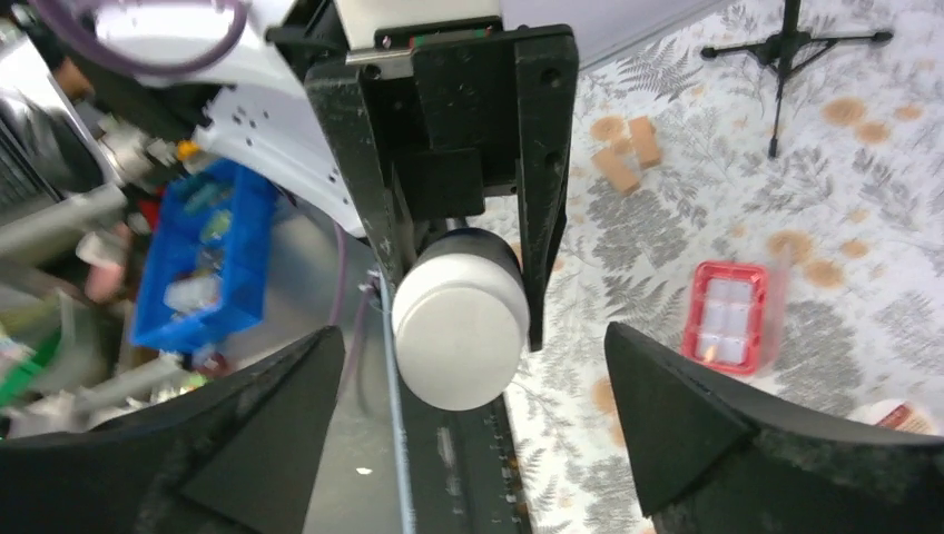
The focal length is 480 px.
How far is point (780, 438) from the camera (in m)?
0.064
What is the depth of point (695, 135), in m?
0.600
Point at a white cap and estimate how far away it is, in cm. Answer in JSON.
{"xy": [460, 317], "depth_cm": 15.5}
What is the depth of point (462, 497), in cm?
51.6
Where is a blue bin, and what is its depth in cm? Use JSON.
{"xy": [165, 333], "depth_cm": 73.7}
